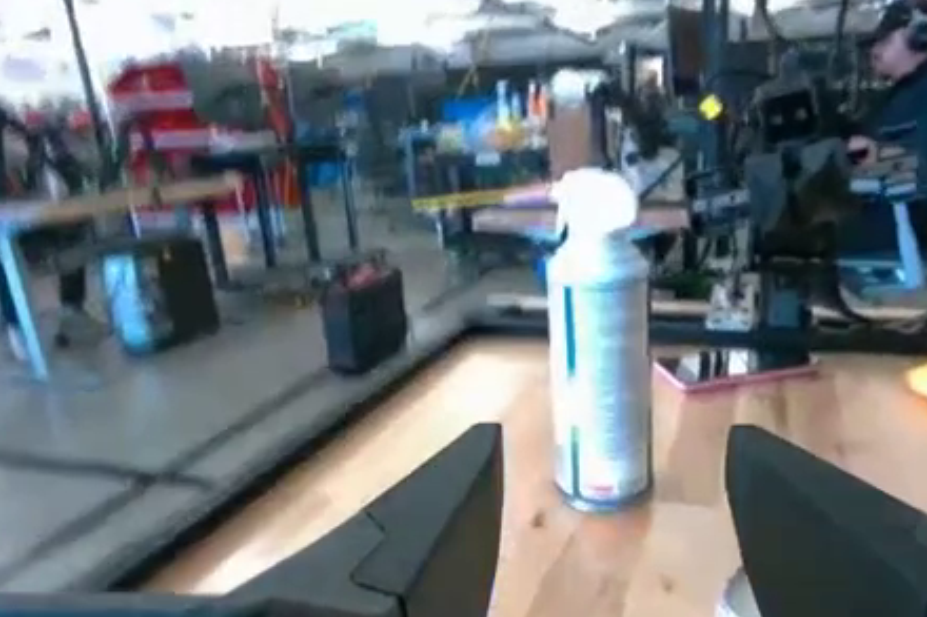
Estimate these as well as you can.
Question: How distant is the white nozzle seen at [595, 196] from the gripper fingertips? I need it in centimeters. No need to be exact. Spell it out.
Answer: Thirty-two centimetres

